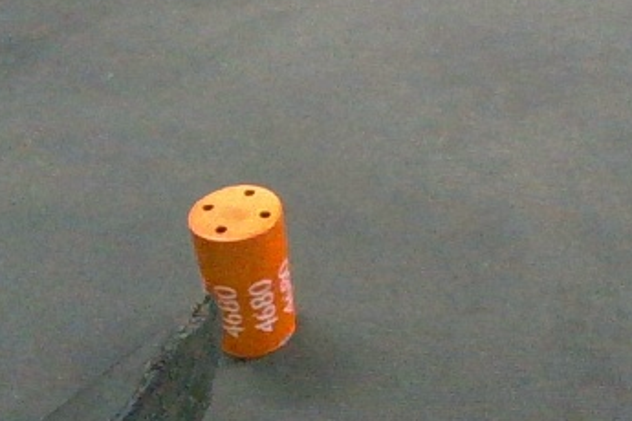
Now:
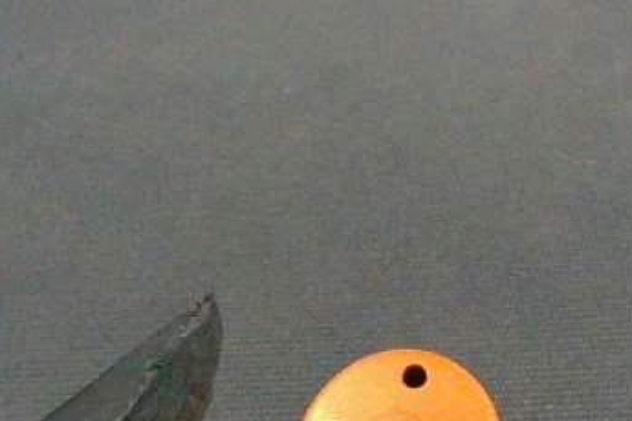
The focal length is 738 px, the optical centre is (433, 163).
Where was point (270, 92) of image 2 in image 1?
[225, 136]
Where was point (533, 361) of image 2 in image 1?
[339, 257]
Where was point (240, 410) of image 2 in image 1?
[173, 266]
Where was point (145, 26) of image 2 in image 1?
[155, 100]
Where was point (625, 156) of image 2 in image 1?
[427, 177]
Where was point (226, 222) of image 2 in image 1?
[184, 191]
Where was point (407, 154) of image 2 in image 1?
[298, 169]
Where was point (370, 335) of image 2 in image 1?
hidden
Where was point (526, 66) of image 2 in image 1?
[385, 134]
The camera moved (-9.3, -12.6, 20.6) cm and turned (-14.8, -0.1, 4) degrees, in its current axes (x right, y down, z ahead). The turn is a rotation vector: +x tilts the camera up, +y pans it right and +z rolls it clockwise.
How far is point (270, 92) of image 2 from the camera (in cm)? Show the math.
Match in image 1: (225, 136)
Lens distortion: small
Without the rotation = (225, 136) rotated by (14.8, 0.1, -4) degrees = (209, -45)
Parallax in y = -45 - 92 = -137 px
Pixels from centre = -45 - 163 = -208 px
Depth = (focal length * move down - pixels from centre * move ahead) / parallax = (738 * (-12.6) - (-208) * 20.6) / (-137) = (-9298.8 - (-4284.8)) / (-137) = -5014 / (-137) = 36.6 cm
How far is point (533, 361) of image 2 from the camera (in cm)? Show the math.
Match in image 1: (339, 257)
Lens distortion: small
Without the rotation = (339, 257) rotated by (14.8, 0.1, -4) degrees = (340, 72)
Parallax in y = 72 - 361 = -289 px
Pixels from centre = 72 - 163 = -91 px
Depth = (focal length * move down - pixels from centre * move ahead) / parallax = (738 * (-12.6) - (-91) * 20.6) / (-289) = (-9298.8 - (-1874.6)) / (-289) = -7424.2 / (-289) = 25.7 cm
